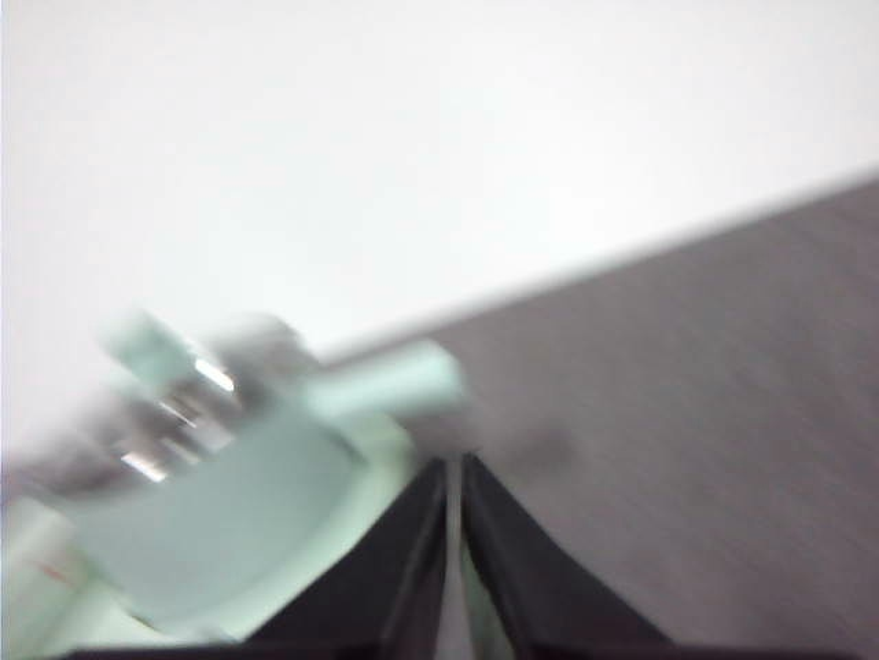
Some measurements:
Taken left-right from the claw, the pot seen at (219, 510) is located 11 cm left.
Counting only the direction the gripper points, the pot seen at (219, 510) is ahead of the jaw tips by 15 cm.
